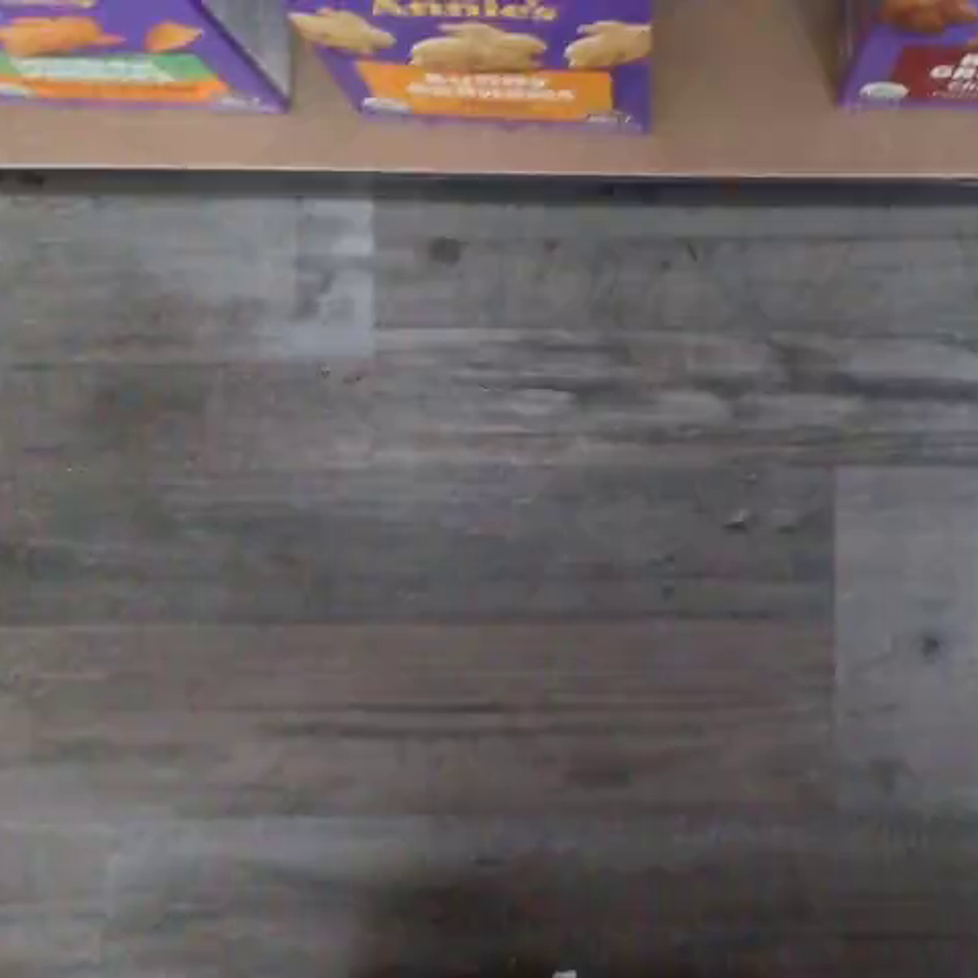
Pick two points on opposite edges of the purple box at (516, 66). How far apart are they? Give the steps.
True size: about 13.3 cm
Edges: (329, 66), (648, 66)
Size in the image = 648 - 329 = 319 px
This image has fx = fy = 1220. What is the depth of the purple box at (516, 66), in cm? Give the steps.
Depth = focal length * true size / size in the image = 1220 * 13.3 / 319 = 50.9 cm
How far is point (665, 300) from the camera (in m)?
0.662
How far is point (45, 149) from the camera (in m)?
0.585
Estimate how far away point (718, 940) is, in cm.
65.9
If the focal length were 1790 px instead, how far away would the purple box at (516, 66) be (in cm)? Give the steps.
Depth = focal length * true size / size in the image = 1790 * 13.3 / 319 = 74.6 cm
